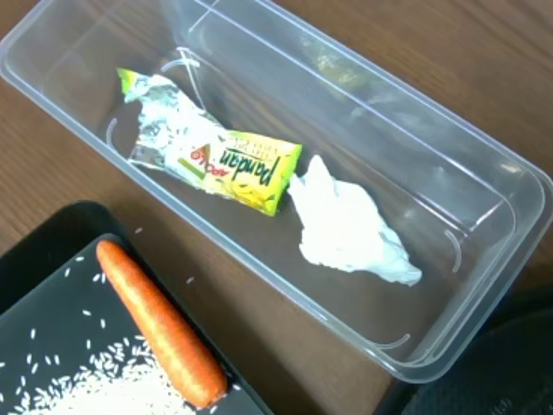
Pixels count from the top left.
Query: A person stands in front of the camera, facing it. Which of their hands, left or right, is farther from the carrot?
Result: Left.
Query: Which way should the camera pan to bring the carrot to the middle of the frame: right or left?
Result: Left.
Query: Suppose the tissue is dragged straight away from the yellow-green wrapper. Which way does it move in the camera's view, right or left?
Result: Right.
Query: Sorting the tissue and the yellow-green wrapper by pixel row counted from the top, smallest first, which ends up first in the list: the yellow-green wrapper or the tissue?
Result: The yellow-green wrapper.
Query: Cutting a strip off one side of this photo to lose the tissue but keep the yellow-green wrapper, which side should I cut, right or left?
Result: Right.
